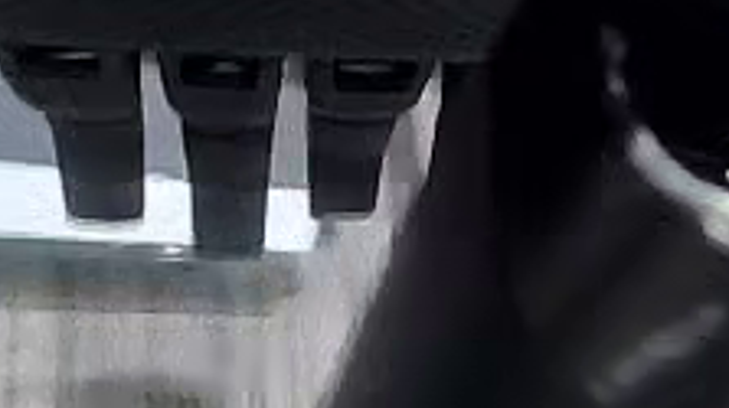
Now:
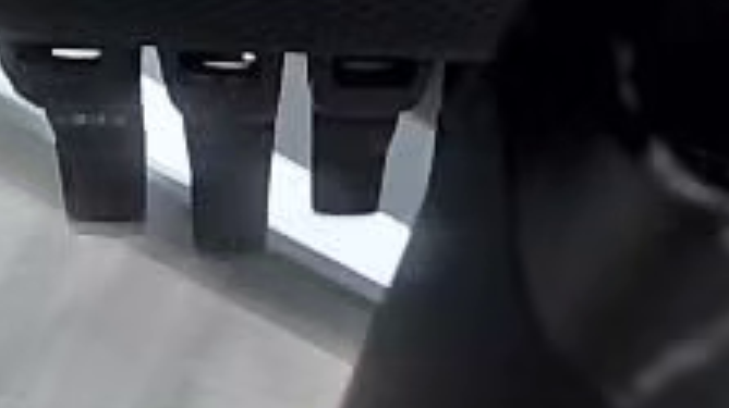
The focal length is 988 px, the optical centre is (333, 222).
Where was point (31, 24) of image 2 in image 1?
on the gripper
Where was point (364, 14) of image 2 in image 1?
on the gripper
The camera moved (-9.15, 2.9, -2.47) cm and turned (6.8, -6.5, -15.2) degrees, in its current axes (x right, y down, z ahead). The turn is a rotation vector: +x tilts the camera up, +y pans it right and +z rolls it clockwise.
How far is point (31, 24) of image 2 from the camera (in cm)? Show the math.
In image 1: it moves with the camera, so can't triangulate
Depth ≈ 7.8 cm
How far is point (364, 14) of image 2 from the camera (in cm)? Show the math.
In image 1: it moves with the camera, so can't triangulate
Depth ≈ 7.3 cm
